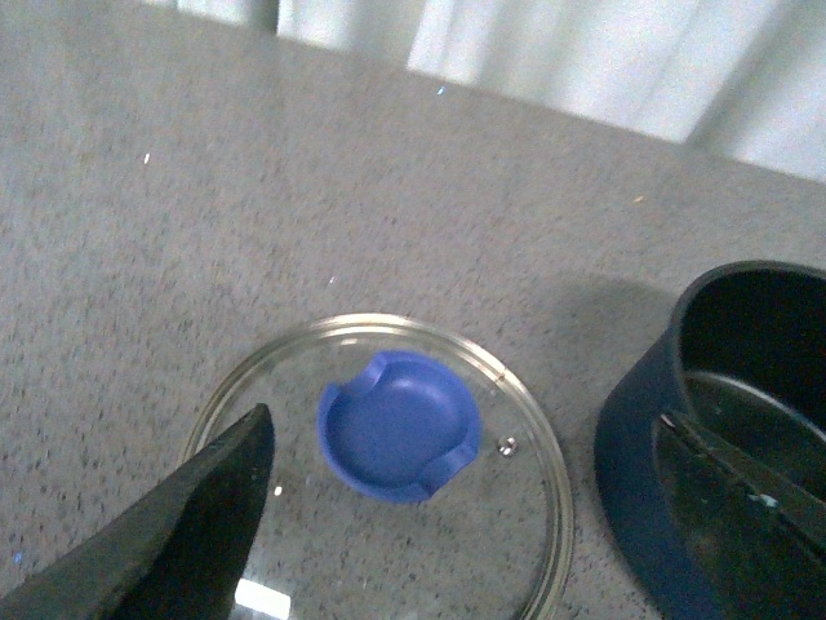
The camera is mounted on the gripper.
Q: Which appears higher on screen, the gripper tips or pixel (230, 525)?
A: In the image, the gripper tips appear higher than pixel (230, 525).
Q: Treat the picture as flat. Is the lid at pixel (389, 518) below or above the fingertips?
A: In the picture, the lid at pixel (389, 518) is below the fingertips.
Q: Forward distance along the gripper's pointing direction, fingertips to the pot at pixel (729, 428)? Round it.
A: Approximately 0.13 m.
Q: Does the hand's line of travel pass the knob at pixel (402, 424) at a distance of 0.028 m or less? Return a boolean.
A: false
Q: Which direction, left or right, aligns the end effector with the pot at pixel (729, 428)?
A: From what I can see, right.
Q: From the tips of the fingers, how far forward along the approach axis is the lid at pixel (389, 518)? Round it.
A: Roughly 0.07 m ahead of the tips.
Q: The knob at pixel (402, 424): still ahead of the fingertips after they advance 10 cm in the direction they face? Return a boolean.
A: false
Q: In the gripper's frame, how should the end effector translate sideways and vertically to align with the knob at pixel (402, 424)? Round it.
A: Move 0.01 m left and 0.06 m down.
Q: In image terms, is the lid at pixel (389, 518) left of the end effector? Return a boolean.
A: true
